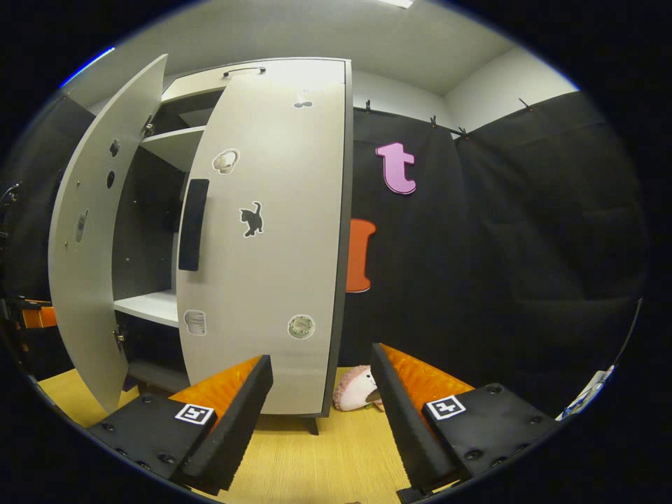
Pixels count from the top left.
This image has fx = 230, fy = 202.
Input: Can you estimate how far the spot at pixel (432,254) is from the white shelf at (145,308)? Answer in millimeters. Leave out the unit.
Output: 1062
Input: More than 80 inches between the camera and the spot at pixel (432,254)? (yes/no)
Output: no
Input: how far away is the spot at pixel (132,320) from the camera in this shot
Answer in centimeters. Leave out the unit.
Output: 37.4
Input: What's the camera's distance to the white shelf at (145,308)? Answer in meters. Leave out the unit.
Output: 0.344
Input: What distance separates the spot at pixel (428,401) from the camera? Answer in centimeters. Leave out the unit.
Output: 7.4
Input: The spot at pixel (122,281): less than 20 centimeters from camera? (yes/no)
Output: no
